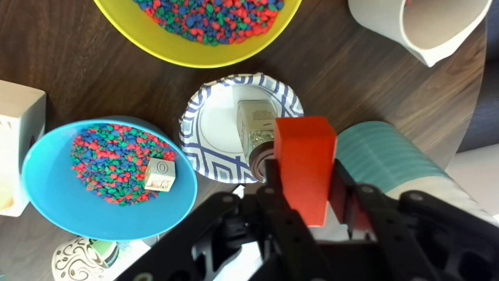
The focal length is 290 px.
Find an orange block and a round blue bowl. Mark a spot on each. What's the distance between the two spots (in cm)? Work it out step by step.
Orange block: at (305, 135), depth ≈ 15.1 cm
Round blue bowl: at (98, 219), depth ≈ 36.2 cm
Offset in the image plane ≈ 24.5 cm
Depth offset = 36.2 - 15.1 = 21.1 cm
Total distance = √(offset in the image plane² + depth offset²) = √(24.5² + 21.1²) = 32.3 cm
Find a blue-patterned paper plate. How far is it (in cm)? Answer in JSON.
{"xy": [210, 143], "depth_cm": 37.8}
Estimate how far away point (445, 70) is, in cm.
38.1
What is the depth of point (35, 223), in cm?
40.7
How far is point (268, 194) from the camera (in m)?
0.124
